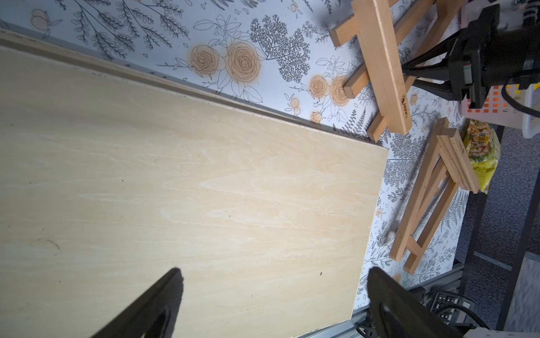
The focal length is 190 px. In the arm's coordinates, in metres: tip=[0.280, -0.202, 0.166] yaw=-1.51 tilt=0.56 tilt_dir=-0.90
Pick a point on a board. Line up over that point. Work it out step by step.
Board: at (149, 180)
Where the gripper would land: (219, 198)
Gap right in the picture ~ -0.064 m
Gap up in the picture ~ 0.026 m
Picture right, in the arm's axes = (cos(yaw), sin(yaw)) = (cos(-1.51), sin(-1.51)) = (0.061, -0.998)
Picture up, in the arm's axes = (-sin(yaw), cos(yaw)) = (0.998, 0.061)
Move = gap right * picture right + gap up * picture up = -0.064 * (0.061, -0.998) + 0.026 * (0.998, 0.061) = (0.022, 0.065) m
Target = tip + move = (0.280, -0.202) + (0.022, 0.065) = (0.302, -0.137) m
Length of the move = sqrt(0.022**2 + 0.065**2) = 0.069 m
Lined up already (within 0.02 m)? 0.069 >= 0.02, so no
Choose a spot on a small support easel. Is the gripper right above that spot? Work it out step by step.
Small support easel: at (445, 143)
Where the gripper would land: (219, 198)
Gap right in the picture ~ 0.420 m
Gap up in the picture ~ 0.049 m
Picture right, in the arm's axes = (cos(yaw), sin(yaw)) = (cos(-1.51), sin(-1.51)) = (0.061, -0.998)
Picture up, in the arm's axes = (-sin(yaw), cos(yaw)) = (0.998, 0.061)
Move = gap right * picture right + gap up * picture up = 0.420 * (0.061, -0.998) + 0.049 * (0.998, 0.061) = (0.075, -0.416) m
Target = tip + move = (0.280, -0.202) + (0.075, -0.416) = (0.355, -0.618) m
Length of the move = sqrt(0.075**2 + (-0.416)**2) = 0.423 m
Lined up (within 0.02 m)? 0.423 >= 0.02, so no
